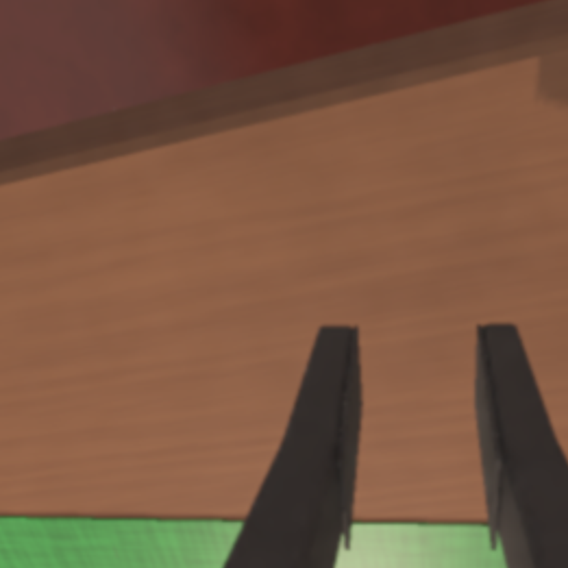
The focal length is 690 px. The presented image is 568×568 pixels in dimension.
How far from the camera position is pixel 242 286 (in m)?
0.139

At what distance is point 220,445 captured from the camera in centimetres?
16.6

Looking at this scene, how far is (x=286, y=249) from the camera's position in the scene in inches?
5.18

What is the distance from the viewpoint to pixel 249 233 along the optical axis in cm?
13.2

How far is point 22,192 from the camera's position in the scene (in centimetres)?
13.8
